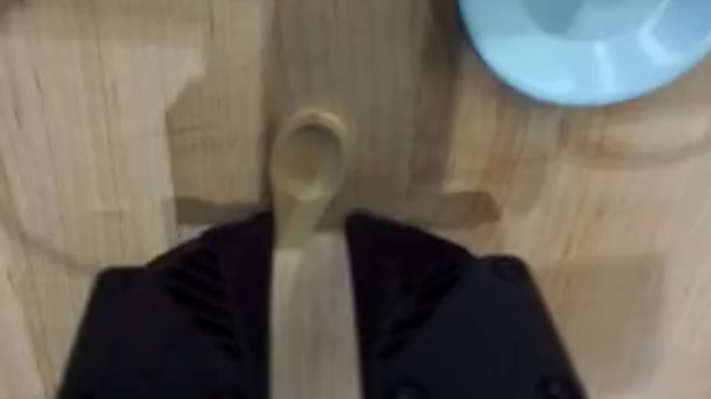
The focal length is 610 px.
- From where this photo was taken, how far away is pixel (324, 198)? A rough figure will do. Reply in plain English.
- It's 0.21m away.
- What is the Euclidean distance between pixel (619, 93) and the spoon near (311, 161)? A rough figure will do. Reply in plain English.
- Around 0.09m.
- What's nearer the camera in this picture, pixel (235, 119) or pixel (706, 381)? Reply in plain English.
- Pixel (235, 119) is nearer.
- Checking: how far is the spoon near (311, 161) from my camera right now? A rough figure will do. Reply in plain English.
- Its depth is about 0.20m.
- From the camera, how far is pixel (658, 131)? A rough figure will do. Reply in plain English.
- About 0.20m from the camera.
